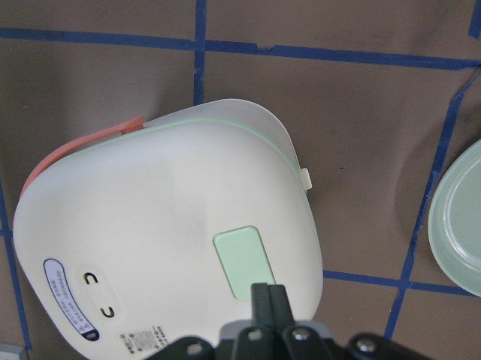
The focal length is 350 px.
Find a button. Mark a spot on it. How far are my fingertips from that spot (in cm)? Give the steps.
Where the fingertips would meet: pixel (268, 308), depth ≈ 16.0 cm
Button: pixel (243, 263), depth ≈ 19.1 cm
Forward = object depth - fingertip depth = 19.1 - 16.0 = 3.1 cm
Right of the fingertips ≈ -1.1 cm
Down from the fingertips ≈ -1.3 cm
Distance = √(forward² + right² + down²) = √(3.1² + (-1.1)² + (-1.3)²) = 3.5 cm
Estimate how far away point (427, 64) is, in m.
0.313
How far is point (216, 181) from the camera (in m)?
0.179
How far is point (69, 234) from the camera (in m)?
0.195
